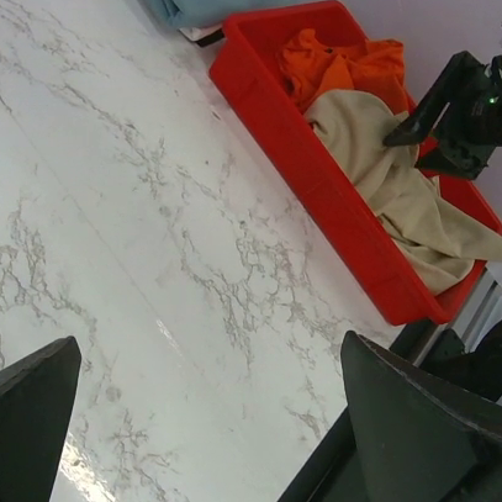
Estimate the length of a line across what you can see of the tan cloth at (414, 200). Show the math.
Physical size ≈ 29.4 cm
Opposite edges: (323, 93), (471, 267)
Apparent size = sqrt((471 - 323)^2 + (267 - 93)^2) = 228 px
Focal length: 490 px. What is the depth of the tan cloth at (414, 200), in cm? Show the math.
Depth = focal length * physical size / apparent size = 490 * 29.4 / 228 = 63.2 cm
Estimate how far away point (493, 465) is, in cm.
6.9
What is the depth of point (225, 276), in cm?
50.3
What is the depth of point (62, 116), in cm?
47.1
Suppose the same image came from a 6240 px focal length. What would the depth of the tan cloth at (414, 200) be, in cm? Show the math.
Depth = focal length * physical size / apparent size = 6240 * 29.4 / 228 = 804.6 cm
